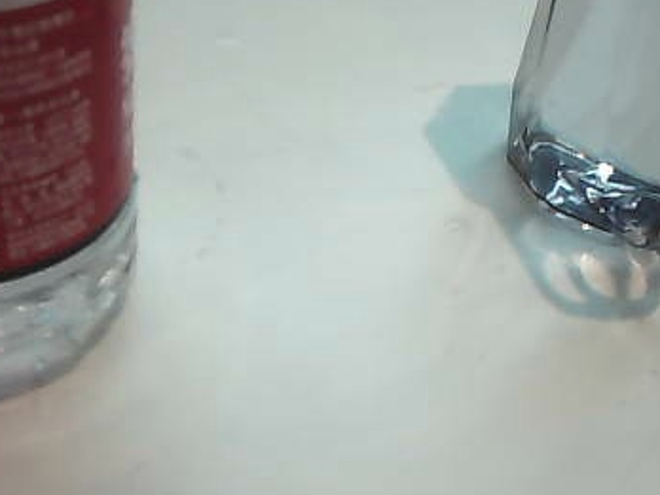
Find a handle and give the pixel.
This photo doesn't show any handle.
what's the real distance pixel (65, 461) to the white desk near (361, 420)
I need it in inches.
About 2.5 inches.
